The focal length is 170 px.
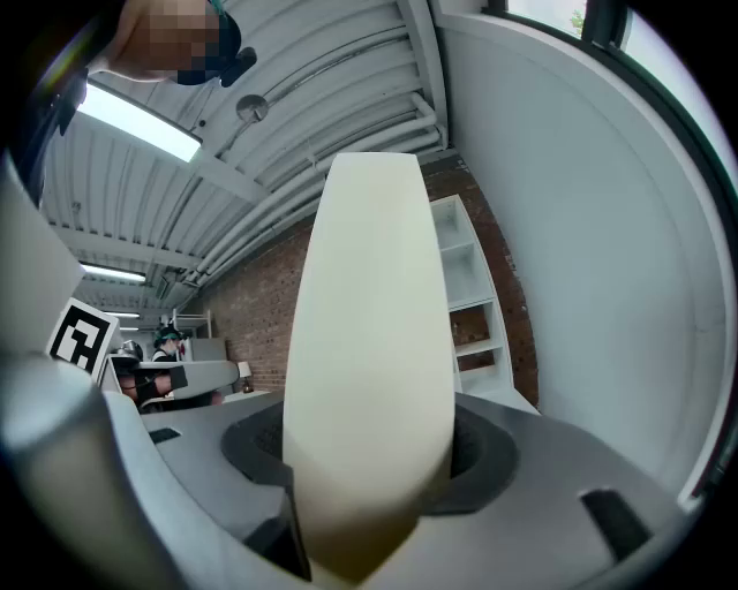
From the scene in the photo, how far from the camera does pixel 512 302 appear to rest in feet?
3.398

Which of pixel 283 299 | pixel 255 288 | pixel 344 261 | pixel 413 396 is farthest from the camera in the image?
pixel 255 288

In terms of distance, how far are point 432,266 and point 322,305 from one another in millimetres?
53

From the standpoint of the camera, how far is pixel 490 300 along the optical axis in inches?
32.28

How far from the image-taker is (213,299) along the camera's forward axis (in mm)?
2445

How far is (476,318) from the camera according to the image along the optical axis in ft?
3.586

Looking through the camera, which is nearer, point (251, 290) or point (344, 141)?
point (344, 141)

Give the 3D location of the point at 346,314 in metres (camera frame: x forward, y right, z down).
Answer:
(0.067, -0.009, 0.007)

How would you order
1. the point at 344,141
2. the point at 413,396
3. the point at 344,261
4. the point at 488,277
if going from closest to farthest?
1. the point at 413,396
2. the point at 344,261
3. the point at 488,277
4. the point at 344,141

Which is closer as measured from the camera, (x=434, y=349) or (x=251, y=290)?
(x=434, y=349)

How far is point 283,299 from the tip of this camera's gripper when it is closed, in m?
1.908

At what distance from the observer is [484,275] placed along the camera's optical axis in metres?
0.867

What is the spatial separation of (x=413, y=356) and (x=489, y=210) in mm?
1612

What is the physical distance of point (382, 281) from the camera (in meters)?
0.074

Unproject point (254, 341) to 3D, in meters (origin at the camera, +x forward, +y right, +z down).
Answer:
(1.895, -1.429, 0.573)

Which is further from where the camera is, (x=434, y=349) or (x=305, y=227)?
(x=305, y=227)

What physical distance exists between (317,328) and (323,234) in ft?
0.160

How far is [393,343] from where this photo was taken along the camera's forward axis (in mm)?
62

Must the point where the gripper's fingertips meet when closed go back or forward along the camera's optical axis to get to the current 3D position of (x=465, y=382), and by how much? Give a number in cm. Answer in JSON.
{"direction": "forward", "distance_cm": 87.6}

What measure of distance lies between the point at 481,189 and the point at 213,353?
11.803ft

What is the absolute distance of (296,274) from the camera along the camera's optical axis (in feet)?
5.697

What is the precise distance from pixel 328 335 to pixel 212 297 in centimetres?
366.1

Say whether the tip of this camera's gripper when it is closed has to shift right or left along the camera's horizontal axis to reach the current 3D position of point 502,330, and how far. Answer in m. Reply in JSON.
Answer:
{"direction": "right", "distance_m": 0.708}

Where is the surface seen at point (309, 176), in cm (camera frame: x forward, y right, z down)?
(127.0, -50.9, -101.0)

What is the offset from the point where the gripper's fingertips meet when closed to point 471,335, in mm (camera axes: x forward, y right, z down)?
(989, 713, 228)

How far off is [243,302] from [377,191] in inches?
102.03

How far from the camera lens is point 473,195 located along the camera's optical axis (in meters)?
1.210
